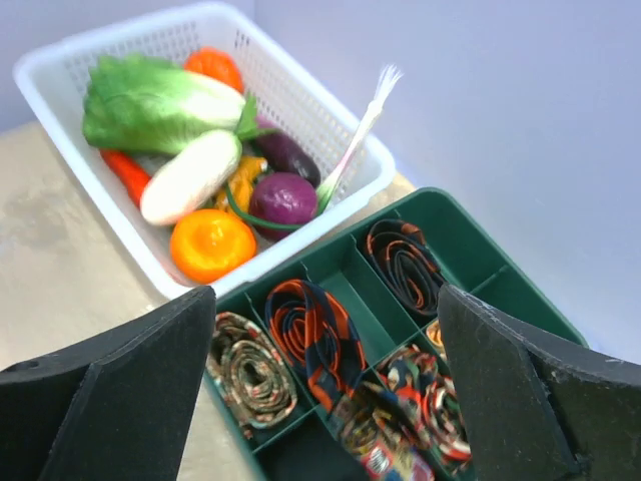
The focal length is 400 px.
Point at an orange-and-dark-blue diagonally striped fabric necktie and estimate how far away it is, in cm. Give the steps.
Location: (310, 326)
Edges: (282, 283), (353, 390)
Size in the image = sqrt((353 - 282)^2 + (390 - 283)^2) = 128 px
Physical size: about 11.2 cm
Depth = focal length * physical size / size in the image = 400 * 11.2 / 128 = 35.0 cm
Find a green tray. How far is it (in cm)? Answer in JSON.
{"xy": [298, 445], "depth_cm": 31.3}
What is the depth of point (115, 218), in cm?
33.5
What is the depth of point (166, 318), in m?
0.106
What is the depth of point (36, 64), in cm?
40.7
